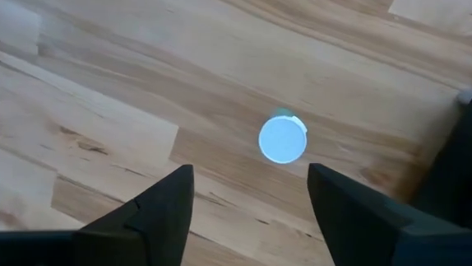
Where's the white cap located at (284, 131) relative to you, gripper frame, all three ways (cm)? Tell me briefly. Answer: 1.9 centimetres to the right, 0.3 centimetres up and 4.2 centimetres forward.
